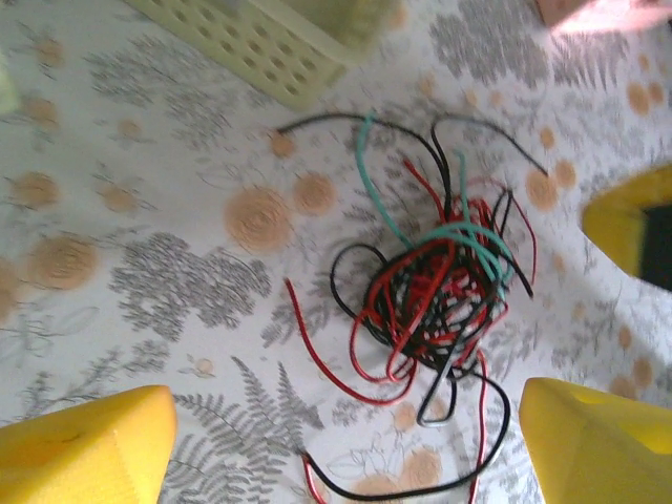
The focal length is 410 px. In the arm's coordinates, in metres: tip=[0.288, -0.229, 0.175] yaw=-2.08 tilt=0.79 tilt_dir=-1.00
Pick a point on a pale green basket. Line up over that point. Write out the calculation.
Pale green basket: at (290, 47)
Going straight down, the gripper lands at: (228, 371)
Gap right in the picture ≈ 0.012 m
Gap up in the picture ≈ 0.167 m
Picture right, in the arm's axes = (cos(yaw), sin(yaw)) = (cos(-2.08), sin(-2.08)) = (-0.487, -0.873)
Picture up, in the arm's axes = (-sin(yaw), cos(yaw)) = (0.873, -0.487)
Move = gap right × picture right + gap up × picture up = 0.012 × (-0.487, -0.873) + 0.167 × (0.873, -0.487) = (0.140, -0.092) m
Target = tip + move = (0.288, -0.229) + (0.140, -0.092) = (0.428, -0.321) m
Distance to move = √(0.140² + (-0.092)²) = 0.168 m
Lined up to begin with (within 0.02 m)? 0.168 ≥ 0.02, so no
